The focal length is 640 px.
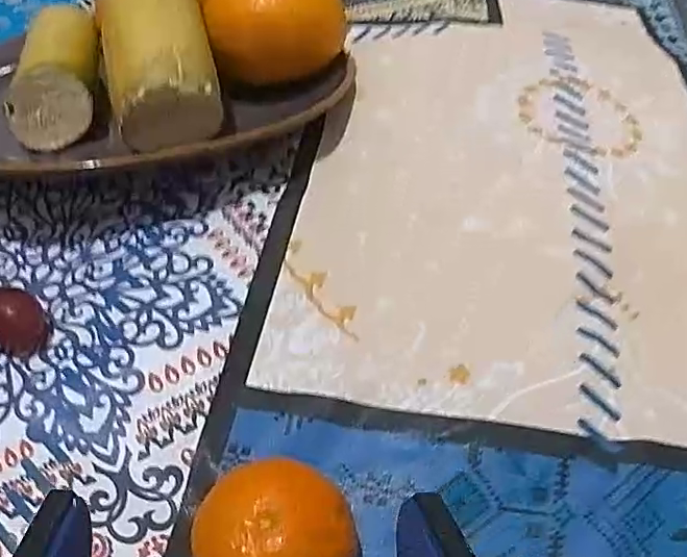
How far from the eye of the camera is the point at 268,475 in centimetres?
13.7

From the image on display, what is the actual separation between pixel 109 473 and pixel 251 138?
114mm

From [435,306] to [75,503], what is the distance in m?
0.122

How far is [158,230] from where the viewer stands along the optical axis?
20.9 cm

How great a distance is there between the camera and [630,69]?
279 mm

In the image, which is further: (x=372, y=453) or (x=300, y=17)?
(x=300, y=17)

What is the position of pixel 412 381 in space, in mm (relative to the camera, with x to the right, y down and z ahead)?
(19, 28, 177)

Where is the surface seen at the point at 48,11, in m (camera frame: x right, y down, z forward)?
(-0.139, -0.137, 0.276)

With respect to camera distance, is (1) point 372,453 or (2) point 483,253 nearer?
(1) point 372,453

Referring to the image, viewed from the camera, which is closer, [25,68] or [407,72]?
[25,68]

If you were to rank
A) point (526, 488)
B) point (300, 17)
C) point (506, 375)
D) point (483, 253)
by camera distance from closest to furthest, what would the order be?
point (526, 488) < point (506, 375) < point (483, 253) < point (300, 17)

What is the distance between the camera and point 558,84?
10.53 inches

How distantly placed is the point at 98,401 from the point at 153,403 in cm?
1.6

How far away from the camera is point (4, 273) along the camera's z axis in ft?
0.674

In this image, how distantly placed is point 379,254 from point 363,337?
1.27 inches

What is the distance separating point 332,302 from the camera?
19.4cm

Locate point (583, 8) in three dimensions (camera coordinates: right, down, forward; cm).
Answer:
(14.7, -16.2, 34.5)

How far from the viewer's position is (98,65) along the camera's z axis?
24.8 cm

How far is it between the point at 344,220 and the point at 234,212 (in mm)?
37

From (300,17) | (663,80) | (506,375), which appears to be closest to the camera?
(506,375)

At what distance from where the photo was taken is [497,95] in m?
0.262

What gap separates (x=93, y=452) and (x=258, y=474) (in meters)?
0.054

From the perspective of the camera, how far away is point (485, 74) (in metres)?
0.272
